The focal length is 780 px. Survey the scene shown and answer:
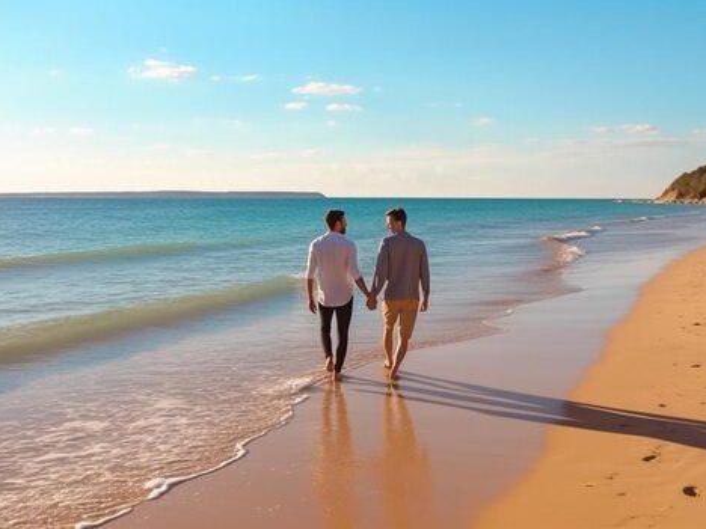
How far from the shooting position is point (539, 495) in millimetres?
4737

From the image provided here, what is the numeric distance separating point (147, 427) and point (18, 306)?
982cm

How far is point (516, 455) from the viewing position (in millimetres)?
5569

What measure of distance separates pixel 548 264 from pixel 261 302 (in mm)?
10656

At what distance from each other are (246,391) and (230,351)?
7.61 feet

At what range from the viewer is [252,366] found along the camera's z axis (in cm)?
912

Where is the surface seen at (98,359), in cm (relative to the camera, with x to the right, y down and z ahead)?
(-321, 120, 980)

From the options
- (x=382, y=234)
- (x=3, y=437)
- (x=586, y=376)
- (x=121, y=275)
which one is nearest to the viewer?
(x=3, y=437)

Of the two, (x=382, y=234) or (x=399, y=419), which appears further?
(x=382, y=234)

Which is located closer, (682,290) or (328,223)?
(328,223)

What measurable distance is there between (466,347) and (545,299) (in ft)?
17.1

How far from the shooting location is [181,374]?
28.8 ft

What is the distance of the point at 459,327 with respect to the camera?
11.6m

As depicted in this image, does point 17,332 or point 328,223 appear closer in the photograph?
point 328,223

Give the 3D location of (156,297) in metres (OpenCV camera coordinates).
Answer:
(-4.16, 0.70, 16.41)

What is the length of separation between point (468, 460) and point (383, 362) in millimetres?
3612

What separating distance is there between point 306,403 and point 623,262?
681 inches

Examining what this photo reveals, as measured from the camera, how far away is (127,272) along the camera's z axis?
907 inches

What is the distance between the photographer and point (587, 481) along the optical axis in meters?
4.93

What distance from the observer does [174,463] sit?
5578 millimetres

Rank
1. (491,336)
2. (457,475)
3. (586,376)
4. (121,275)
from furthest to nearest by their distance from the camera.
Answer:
(121,275), (491,336), (586,376), (457,475)

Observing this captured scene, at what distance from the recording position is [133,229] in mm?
54817

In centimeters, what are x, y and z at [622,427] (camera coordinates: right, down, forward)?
(213, 129, 616)
